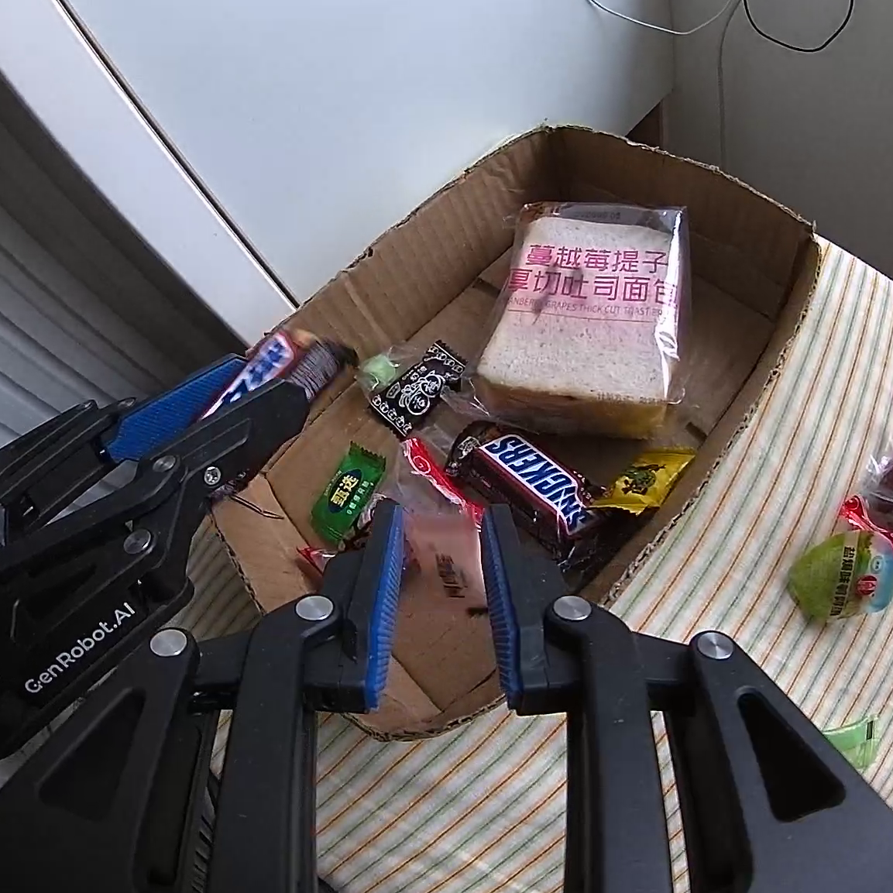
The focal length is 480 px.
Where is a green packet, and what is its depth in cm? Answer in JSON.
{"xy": [362, 468], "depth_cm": 22.1}
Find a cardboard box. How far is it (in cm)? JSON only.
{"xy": [431, 276], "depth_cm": 24.8}
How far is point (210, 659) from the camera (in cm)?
6.5
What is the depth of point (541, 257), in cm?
20.9
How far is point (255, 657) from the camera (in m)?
0.063
